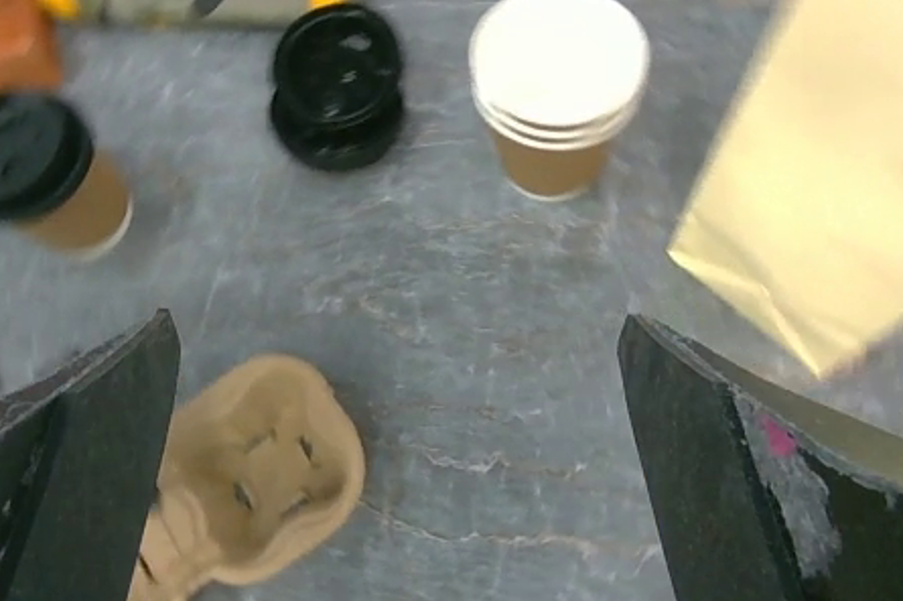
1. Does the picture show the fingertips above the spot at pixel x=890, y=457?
yes
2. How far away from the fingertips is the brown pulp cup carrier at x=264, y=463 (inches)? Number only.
13.6
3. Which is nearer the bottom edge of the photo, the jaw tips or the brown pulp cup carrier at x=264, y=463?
the brown pulp cup carrier at x=264, y=463
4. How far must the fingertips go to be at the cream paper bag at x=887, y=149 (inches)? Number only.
9.0
